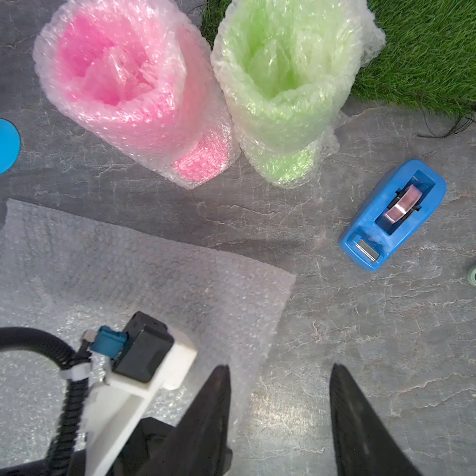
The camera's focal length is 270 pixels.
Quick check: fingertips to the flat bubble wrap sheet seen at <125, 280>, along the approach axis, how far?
21.0cm.
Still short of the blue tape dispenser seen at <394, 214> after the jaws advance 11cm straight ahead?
Yes.
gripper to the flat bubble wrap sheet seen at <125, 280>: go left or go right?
Left.
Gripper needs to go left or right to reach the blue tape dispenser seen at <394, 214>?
Right.
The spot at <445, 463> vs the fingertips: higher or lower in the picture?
Lower.
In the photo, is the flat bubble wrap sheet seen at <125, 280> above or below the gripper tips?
Above.
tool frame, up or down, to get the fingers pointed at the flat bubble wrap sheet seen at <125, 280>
Down.
